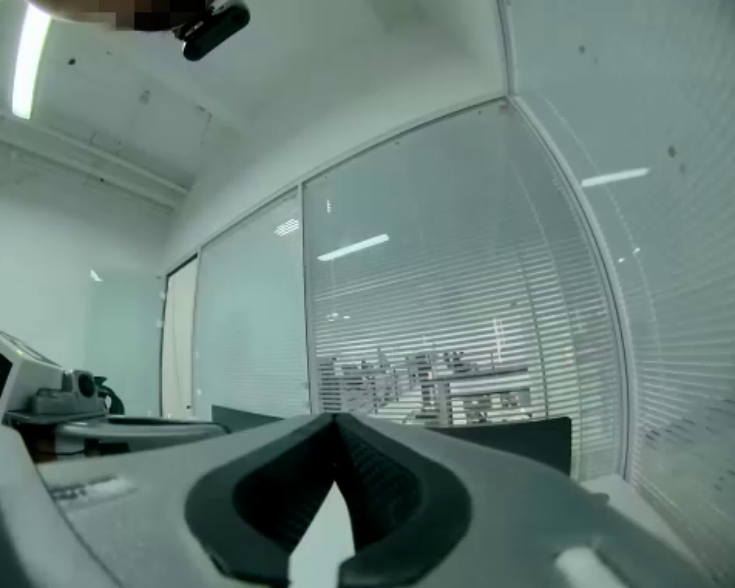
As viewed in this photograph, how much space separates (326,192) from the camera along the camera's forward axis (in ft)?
3.906

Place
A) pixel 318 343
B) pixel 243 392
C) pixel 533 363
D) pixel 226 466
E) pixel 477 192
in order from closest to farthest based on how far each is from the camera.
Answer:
1. pixel 226 466
2. pixel 533 363
3. pixel 477 192
4. pixel 318 343
5. pixel 243 392

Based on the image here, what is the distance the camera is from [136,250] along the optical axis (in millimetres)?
1789

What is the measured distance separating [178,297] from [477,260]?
2459mm

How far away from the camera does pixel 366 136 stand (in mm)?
1125

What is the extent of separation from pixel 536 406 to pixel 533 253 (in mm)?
506

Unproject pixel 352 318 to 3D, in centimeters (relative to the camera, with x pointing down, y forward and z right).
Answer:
(10.6, 98.4, -6.1)

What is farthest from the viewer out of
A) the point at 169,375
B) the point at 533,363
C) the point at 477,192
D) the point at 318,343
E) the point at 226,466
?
the point at 169,375

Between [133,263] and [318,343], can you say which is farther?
[133,263]

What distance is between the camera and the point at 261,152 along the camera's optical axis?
1.548 m

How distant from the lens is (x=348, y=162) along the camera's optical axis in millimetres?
1169

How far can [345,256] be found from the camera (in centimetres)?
106.0

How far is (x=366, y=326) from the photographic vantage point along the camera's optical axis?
949mm

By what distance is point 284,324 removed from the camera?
1133 mm

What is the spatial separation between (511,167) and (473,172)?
0.157 metres

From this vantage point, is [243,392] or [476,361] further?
[243,392]

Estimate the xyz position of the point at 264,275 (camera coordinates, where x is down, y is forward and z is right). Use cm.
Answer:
(-11.0, 127.1, -59.9)

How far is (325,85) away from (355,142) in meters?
0.842

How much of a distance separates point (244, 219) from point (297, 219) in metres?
0.532

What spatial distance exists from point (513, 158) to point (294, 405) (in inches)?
57.19

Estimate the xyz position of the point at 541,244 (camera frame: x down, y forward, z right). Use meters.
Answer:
(-0.171, 0.723, 0.611)

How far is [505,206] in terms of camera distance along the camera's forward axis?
0.797 meters

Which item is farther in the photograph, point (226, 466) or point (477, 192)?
point (477, 192)
